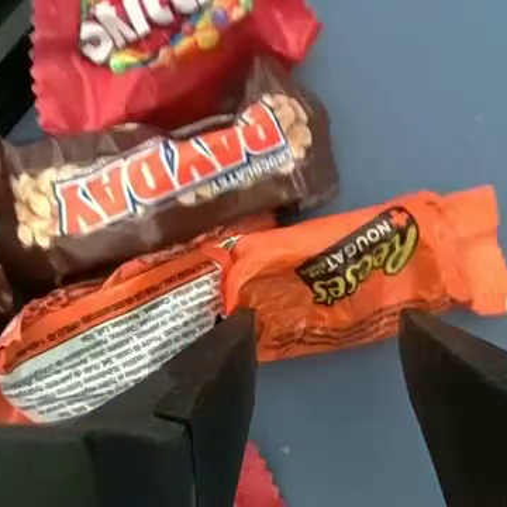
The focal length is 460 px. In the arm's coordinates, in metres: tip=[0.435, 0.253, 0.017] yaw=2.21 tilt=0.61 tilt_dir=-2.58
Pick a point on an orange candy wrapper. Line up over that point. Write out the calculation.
Orange candy wrapper: at (328, 275)
Going straight down, the gripper lands at: (328, 337)
Error right in the image ≈ 0.000 m
Error up in the image ≈ 0.014 m
Image right, in the arm's axes = (cos(yaw), sin(yaw)) = (cos(2.21), sin(2.21)) = (-0.597, 0.803)
Image up, in the arm's axes = (-sin(yaw), cos(yaw)) = (-0.803, -0.597)
Move = error right * image right + error up * image up = 0.000 * (-0.597, 0.803) + 0.014 * (-0.803, -0.597) = (-0.011, -0.008) m
Goal = tip + move = (0.435, 0.253) + (-0.011, -0.008) = (0.424, 0.245) m
Distance to move = sqrt((-0.011)^2 + (-0.008)^2) = 0.014 m
Lined up already (within 0.02 m)? 0.014 < 0.02, so yes
